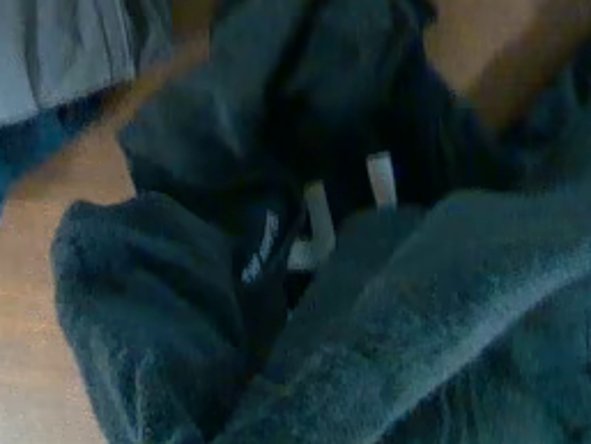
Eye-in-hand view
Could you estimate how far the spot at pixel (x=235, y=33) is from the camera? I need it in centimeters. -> 31.2 cm
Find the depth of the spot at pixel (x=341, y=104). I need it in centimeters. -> 32.9 cm
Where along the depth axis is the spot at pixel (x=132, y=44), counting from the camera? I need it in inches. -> 12.6 in
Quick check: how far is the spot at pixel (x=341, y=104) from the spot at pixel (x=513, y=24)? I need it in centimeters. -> 10.4 cm
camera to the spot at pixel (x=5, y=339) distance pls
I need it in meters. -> 0.372 m
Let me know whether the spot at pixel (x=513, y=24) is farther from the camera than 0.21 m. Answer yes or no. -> Yes
